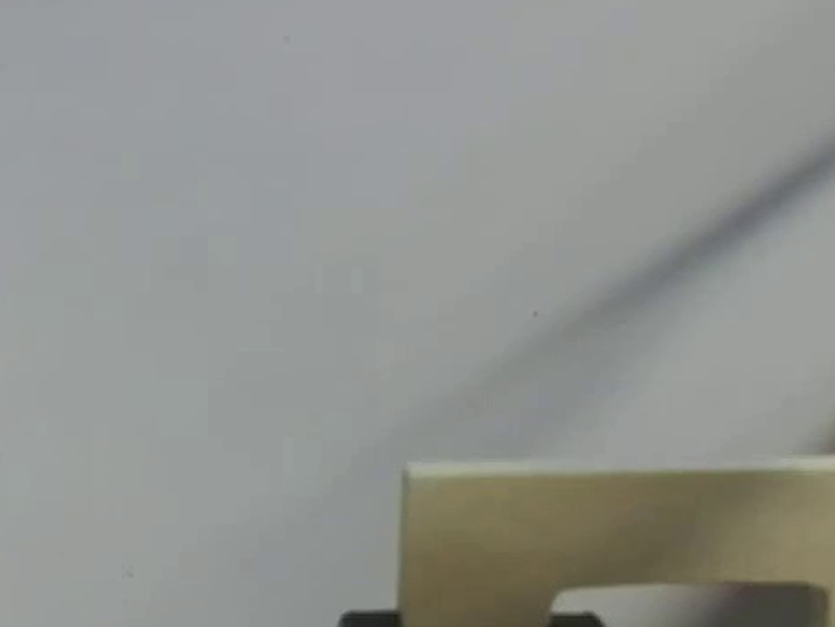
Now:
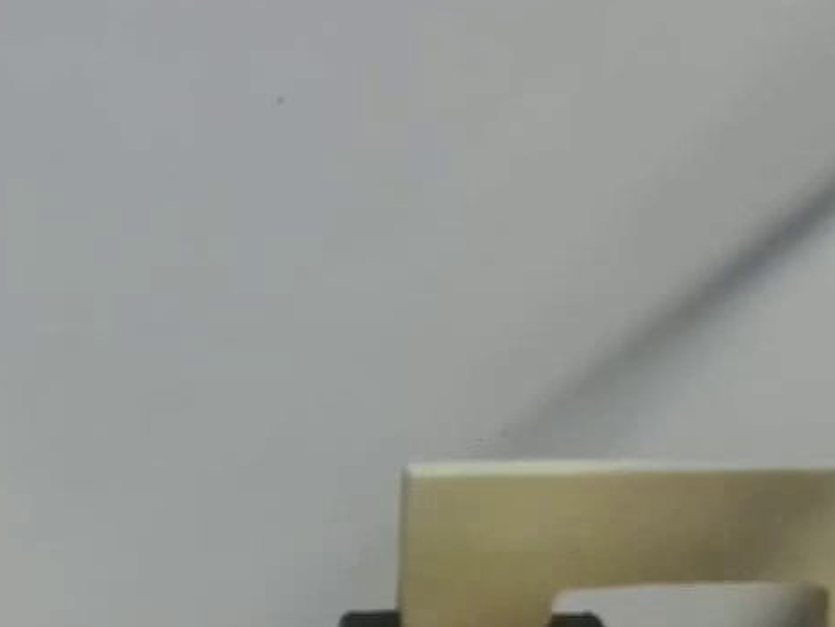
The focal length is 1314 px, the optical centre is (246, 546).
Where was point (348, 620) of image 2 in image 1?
on the gripper
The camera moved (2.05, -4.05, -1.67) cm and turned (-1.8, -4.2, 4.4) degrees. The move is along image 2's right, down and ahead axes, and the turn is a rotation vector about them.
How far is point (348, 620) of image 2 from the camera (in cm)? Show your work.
In image 1: it moves with the camera, so can't triangulate
Depth by eye ≈ 16.4 cm
